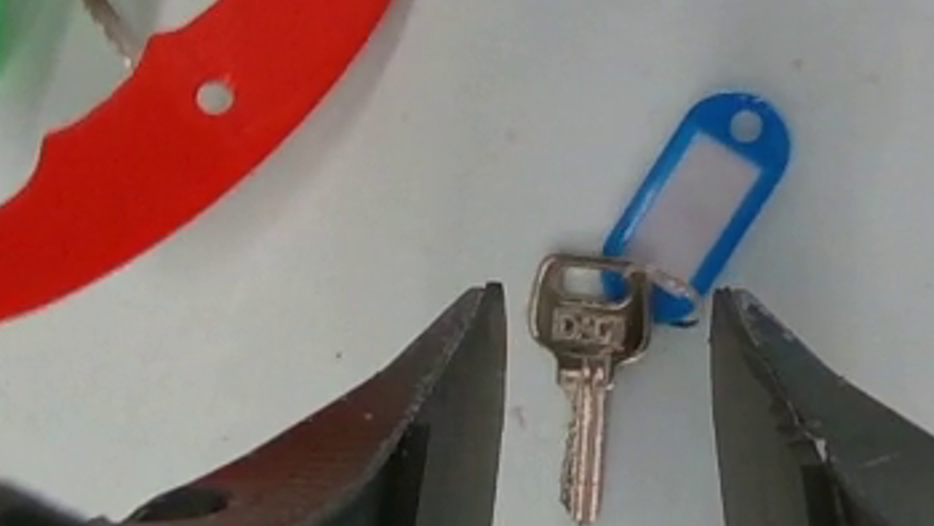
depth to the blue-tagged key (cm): 20.1
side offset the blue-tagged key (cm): right by 1.8
